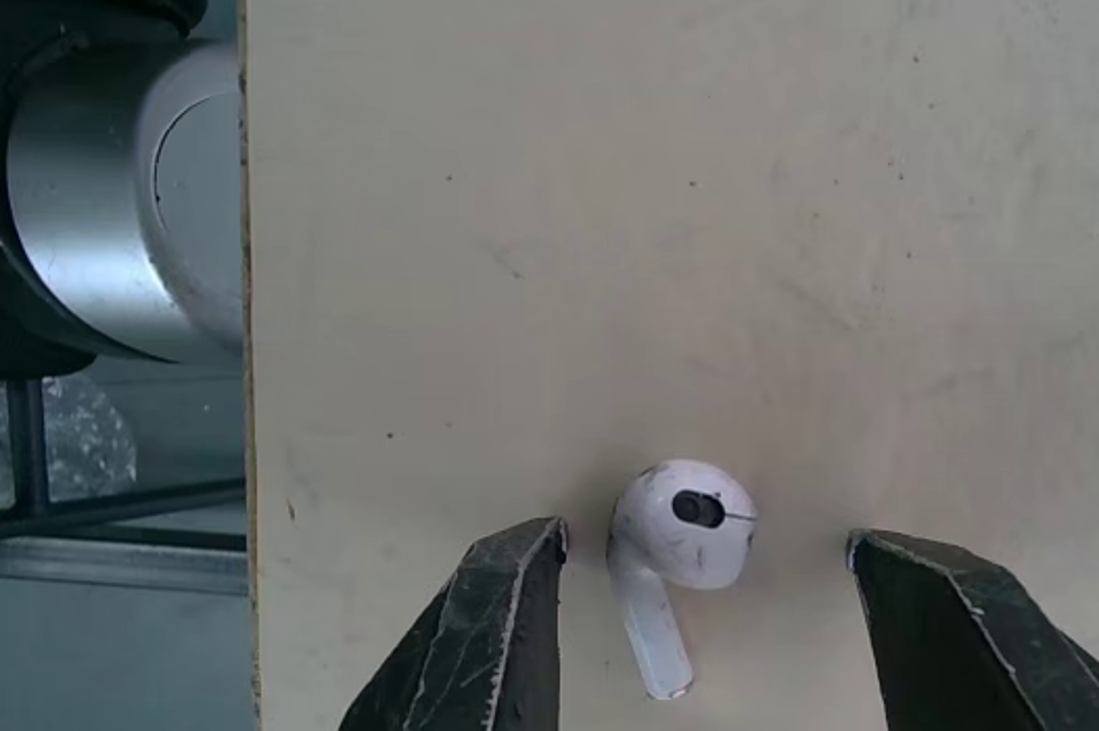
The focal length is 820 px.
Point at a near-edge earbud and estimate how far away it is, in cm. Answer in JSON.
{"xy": [690, 529], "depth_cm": 9.6}
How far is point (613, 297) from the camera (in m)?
0.094
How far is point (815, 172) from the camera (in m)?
0.090
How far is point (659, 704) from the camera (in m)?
0.102
